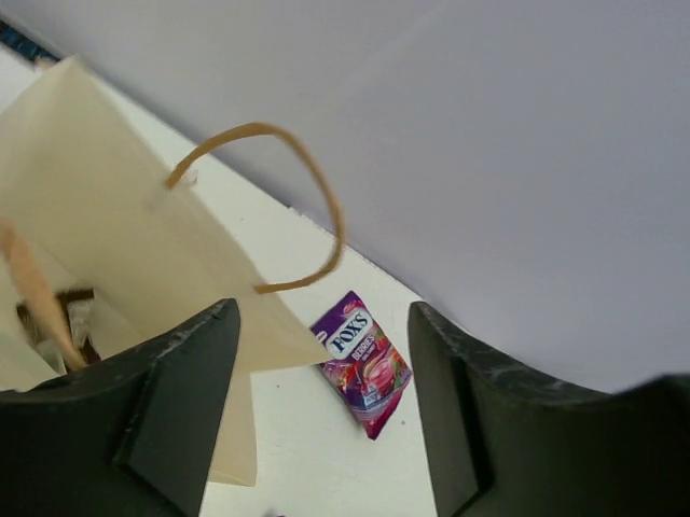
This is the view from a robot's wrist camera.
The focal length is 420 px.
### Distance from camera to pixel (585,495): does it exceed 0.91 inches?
Yes

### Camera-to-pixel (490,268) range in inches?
25.7 inches

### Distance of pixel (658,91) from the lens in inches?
14.7 inches

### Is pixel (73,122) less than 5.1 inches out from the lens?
No

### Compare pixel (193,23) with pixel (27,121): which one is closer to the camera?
Pixel (27,121)

